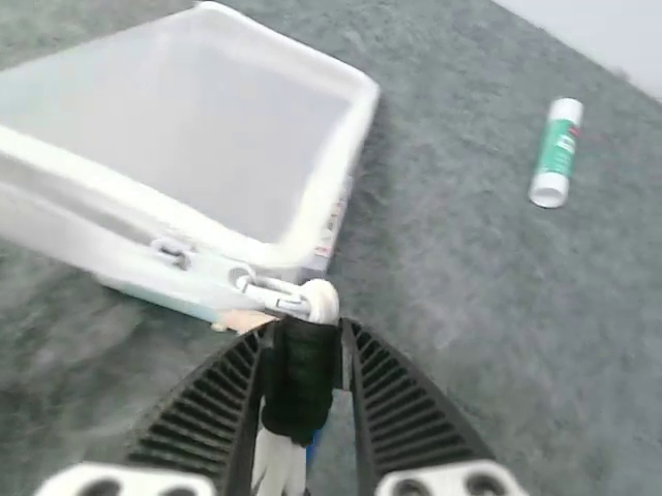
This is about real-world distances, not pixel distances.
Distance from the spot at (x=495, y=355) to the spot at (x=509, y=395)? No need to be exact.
2 centimeters.
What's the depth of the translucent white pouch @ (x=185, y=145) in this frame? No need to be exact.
26 centimeters.
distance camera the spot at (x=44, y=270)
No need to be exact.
23 centimeters.
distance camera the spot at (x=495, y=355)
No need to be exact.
24 centimeters.
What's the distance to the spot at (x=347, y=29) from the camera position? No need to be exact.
33 centimeters.
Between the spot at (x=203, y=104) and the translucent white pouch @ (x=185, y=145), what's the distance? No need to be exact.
3 centimeters.
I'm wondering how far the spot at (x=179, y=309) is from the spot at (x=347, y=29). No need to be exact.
23 centimeters.
